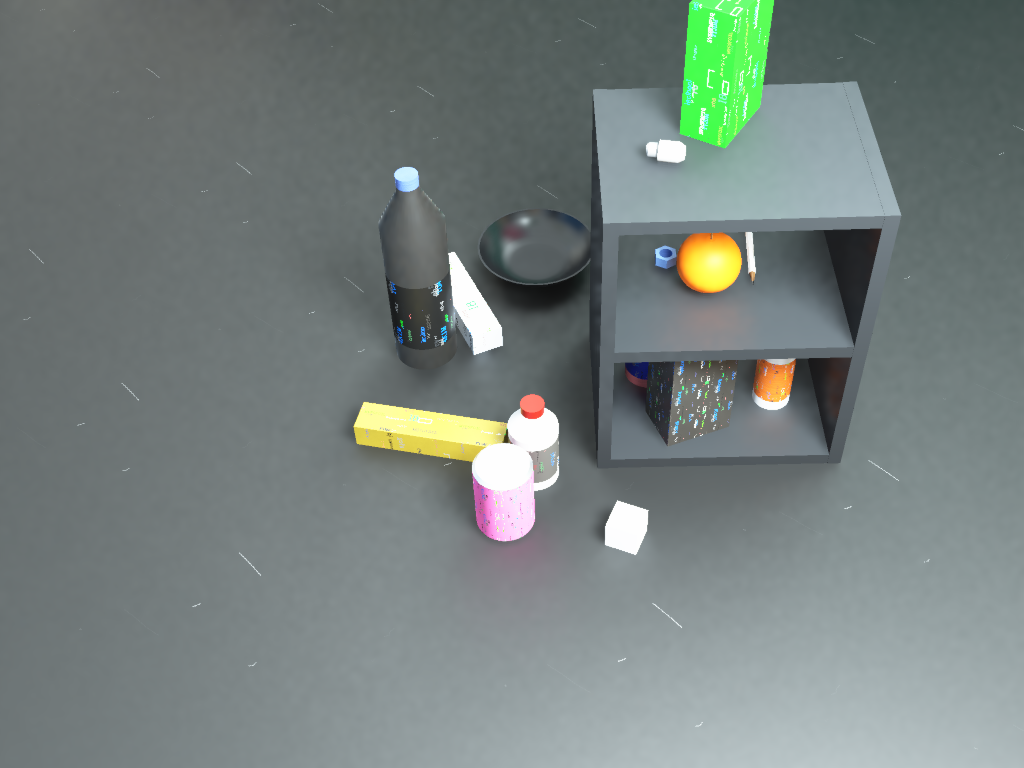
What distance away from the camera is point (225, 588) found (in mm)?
1534

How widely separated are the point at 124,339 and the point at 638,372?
0.756 meters

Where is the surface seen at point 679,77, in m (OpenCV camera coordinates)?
(0.301, -0.552, 2.253)

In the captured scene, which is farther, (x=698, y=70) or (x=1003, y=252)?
(x=1003, y=252)

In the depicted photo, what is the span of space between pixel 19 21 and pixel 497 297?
1261 millimetres

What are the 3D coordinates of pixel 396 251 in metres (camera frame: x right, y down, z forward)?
(-0.150, -0.172, 1.621)

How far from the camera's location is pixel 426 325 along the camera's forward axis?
5.623ft

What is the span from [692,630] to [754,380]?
376mm

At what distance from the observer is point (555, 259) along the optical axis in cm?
192.1

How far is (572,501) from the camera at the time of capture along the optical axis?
1.607 m

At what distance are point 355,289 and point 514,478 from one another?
0.533m

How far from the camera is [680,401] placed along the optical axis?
5.194 feet

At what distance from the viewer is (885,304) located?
1835mm

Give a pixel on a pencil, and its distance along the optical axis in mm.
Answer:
(750,255), 1583 mm

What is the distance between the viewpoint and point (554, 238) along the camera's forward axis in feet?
6.396

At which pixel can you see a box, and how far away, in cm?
(472, 311), 180.0 cm

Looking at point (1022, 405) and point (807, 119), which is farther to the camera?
point (1022, 405)

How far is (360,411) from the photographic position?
1.676 m

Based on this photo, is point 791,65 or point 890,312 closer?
point 890,312
